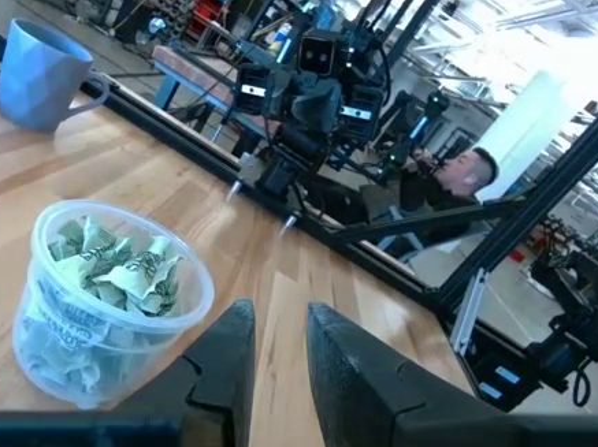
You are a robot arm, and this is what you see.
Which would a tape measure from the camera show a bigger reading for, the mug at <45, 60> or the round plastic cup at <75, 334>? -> the mug
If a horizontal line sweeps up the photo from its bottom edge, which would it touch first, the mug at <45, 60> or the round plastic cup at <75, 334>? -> the round plastic cup
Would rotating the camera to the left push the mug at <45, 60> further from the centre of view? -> no
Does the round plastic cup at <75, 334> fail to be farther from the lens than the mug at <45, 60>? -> yes
